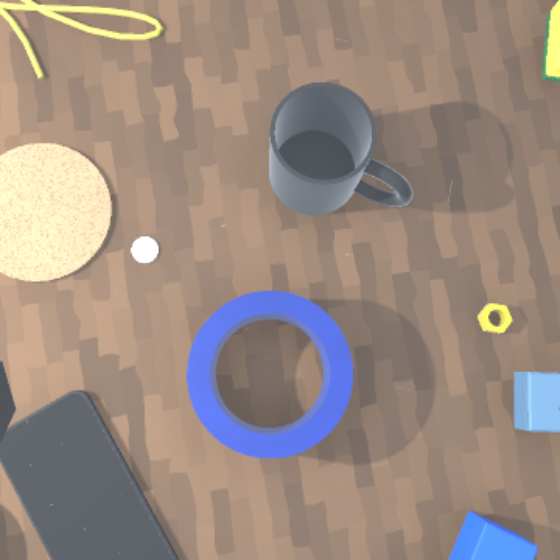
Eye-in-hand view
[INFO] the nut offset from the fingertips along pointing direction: 0.292 m.
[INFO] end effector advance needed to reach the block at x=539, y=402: 0.236 m.
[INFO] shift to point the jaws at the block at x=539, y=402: 0.168 m right, 0.216 m down.
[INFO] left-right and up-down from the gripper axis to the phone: 0.139 m left, 0.264 m down.
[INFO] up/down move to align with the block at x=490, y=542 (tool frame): 0.276 m down.
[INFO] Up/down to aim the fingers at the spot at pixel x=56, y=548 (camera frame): Down.
